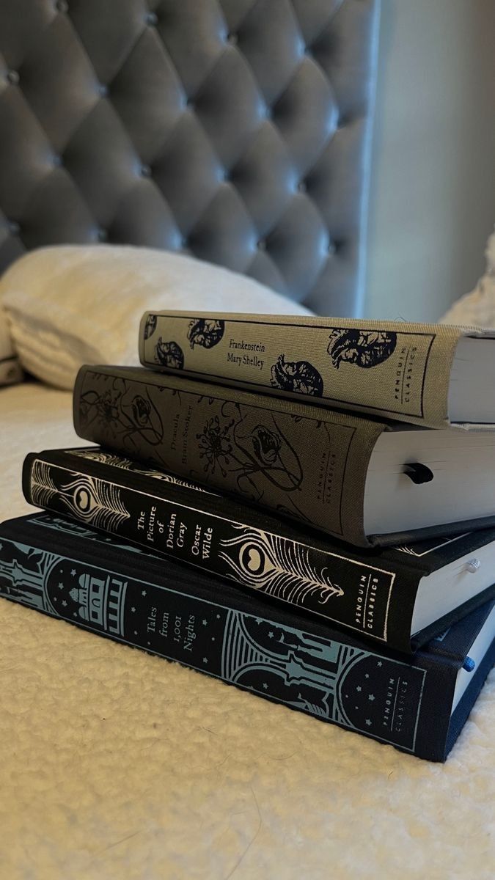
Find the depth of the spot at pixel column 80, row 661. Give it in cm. 48.3 centimeters
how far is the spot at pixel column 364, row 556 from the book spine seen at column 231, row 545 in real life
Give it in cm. 6.5 centimeters
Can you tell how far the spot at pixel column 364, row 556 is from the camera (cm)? 44.0 centimeters
